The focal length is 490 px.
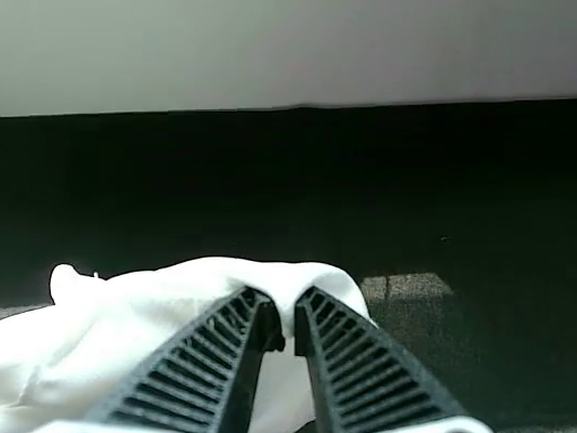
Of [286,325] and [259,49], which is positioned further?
[259,49]

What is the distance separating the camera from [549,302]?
0.394 m

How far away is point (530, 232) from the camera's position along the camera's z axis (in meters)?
0.426

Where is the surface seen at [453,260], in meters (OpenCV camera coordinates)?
(0.139, 0.037, 0.412)

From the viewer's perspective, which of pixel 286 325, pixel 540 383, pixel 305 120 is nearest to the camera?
pixel 286 325

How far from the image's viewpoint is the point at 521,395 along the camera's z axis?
358 millimetres

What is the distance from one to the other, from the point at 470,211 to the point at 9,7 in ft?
1.360

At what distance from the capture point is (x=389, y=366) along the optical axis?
0.099 metres

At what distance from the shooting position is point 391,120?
1.596ft

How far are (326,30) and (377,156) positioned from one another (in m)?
0.123

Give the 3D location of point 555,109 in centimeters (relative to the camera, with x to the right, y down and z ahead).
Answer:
(27.3, -10.9, 49.7)

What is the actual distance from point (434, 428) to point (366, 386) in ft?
0.054

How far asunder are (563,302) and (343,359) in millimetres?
362

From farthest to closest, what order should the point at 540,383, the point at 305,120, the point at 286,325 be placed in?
the point at 305,120, the point at 540,383, the point at 286,325

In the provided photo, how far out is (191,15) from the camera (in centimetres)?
40.4

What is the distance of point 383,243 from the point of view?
1.375ft

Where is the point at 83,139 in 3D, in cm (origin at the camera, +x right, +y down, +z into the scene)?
(-19.3, -7.3, 47.0)

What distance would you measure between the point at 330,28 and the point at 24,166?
0.300 metres

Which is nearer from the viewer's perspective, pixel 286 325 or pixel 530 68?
pixel 286 325

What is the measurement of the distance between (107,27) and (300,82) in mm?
174

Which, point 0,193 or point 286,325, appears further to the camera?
point 0,193

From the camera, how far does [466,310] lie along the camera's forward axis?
390mm

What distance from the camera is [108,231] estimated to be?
0.420 metres
